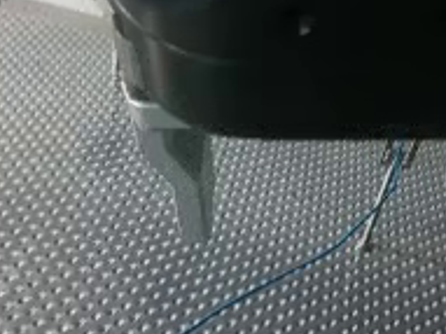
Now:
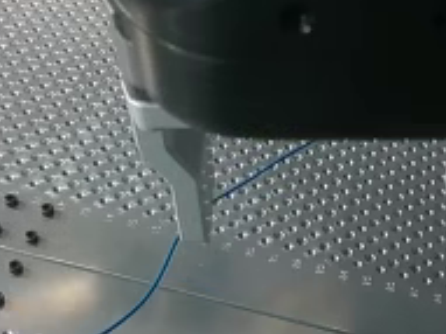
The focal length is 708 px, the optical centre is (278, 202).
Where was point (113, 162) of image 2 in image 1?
[30, 316]
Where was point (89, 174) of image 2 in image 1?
[2, 329]
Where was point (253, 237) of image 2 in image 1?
out of view
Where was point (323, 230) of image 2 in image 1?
out of view
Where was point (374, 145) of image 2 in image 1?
[314, 295]
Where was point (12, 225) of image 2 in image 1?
out of view
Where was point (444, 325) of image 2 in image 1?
out of view
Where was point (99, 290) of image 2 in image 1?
out of view
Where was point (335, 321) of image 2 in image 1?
out of view
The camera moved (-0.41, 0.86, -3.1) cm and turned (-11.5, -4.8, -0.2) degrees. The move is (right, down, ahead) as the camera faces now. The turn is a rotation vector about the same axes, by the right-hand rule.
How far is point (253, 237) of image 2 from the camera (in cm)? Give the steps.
Match in image 1: out of view, so can't triangulate
Depth by eye ≈ 59.5 cm
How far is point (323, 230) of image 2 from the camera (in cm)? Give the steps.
Match in image 1: out of view, so can't triangulate
Depth by eye ≈ 61.3 cm
